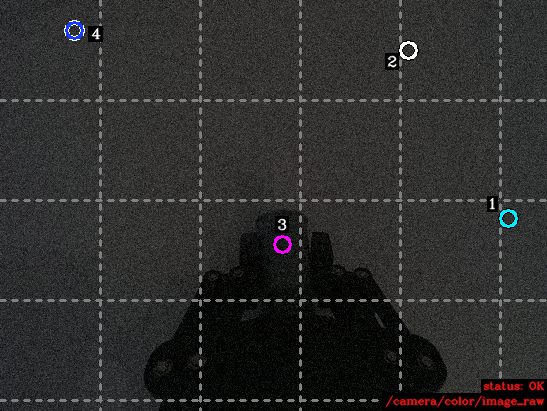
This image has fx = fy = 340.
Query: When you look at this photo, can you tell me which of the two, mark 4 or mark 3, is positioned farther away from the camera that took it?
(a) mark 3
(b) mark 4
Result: b
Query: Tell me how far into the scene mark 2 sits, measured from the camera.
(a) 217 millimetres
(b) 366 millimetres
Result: a
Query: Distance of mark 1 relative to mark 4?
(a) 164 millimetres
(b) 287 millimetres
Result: b
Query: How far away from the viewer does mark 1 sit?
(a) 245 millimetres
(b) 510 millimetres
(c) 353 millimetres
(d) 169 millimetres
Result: d
